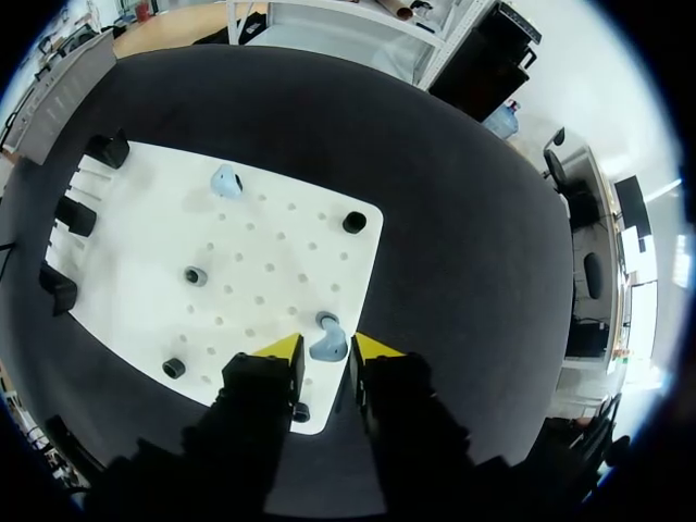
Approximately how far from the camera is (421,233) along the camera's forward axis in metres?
0.163

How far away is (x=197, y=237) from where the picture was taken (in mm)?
125

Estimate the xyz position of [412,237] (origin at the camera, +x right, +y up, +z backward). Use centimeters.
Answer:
(5.7, 1.2, -16.1)

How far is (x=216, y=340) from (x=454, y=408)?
0.621 feet

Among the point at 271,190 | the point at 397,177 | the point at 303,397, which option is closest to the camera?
the point at 303,397

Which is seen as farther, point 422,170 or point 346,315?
point 422,170

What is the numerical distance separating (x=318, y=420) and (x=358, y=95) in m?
0.269

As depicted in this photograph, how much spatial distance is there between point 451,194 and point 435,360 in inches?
5.47

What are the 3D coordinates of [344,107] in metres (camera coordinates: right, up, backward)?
(0.009, 0.130, -0.175)

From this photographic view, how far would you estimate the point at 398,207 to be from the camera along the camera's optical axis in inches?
6.45

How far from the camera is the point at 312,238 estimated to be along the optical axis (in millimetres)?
140

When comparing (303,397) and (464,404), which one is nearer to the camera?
(303,397)

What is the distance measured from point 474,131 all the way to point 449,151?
0.079 metres

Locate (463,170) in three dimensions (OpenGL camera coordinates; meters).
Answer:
(0.127, 0.082, -0.190)

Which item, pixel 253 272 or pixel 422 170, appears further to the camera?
pixel 422 170

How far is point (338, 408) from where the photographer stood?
0.127 meters

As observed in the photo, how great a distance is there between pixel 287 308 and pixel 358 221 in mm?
66

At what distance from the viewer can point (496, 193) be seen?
0.197 meters

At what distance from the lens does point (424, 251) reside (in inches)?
6.34

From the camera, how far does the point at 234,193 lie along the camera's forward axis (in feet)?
0.392

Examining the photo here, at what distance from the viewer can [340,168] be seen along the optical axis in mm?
160

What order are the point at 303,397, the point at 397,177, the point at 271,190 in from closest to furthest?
the point at 303,397 < the point at 271,190 < the point at 397,177

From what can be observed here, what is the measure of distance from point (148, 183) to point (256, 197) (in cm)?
9.0
